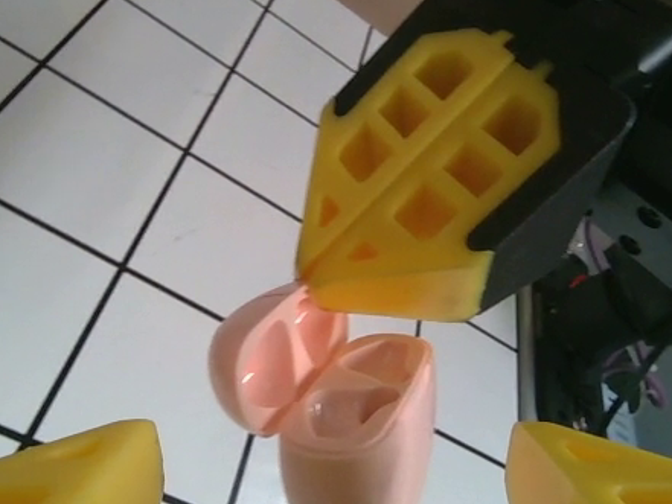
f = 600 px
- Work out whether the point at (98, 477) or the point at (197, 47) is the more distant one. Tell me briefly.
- The point at (197, 47), I'd say.
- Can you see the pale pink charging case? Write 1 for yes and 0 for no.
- 1
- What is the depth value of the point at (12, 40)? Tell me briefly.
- 35.3cm or so.
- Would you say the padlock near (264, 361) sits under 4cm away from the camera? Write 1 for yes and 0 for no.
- The camera can't see the padlock from here.
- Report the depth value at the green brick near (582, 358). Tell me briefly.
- No green brick in view, so I can't say.
